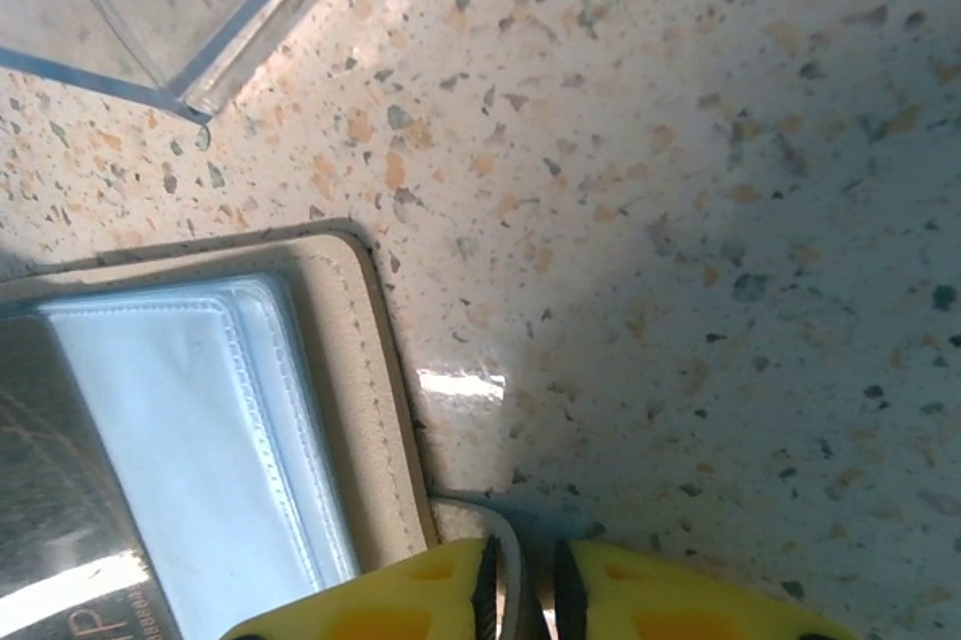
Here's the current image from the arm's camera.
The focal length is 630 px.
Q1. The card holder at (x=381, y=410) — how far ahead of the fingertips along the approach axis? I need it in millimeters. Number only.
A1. 7

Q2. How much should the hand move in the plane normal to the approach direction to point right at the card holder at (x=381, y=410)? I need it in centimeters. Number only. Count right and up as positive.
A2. -2.1, 2.3

